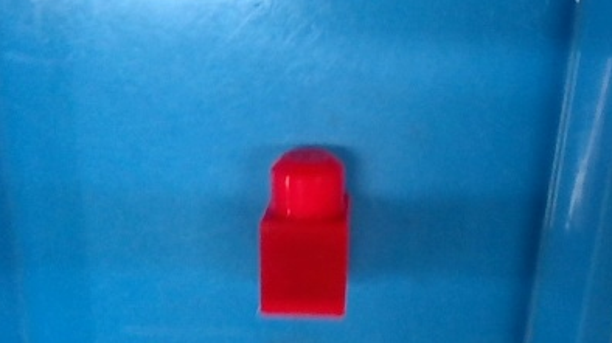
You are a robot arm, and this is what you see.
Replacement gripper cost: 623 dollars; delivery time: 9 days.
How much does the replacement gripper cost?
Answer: The replacement gripper costs 623 dollars.
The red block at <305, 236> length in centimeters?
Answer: A ruler laid along the red block at <305, 236> would read about 6.1 centimetres.
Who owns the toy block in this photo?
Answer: I can't tell who owns the block from the photo.
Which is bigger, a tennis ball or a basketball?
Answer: A basketball is bigger than a tennis ball.
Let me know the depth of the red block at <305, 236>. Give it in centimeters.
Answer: The red block at <305, 236> is at a depth of 21.1 centimetres.
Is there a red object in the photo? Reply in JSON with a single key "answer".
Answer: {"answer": "yes"}
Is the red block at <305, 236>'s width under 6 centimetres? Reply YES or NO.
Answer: YES
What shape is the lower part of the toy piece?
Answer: The lower part looks roughly square from this view.
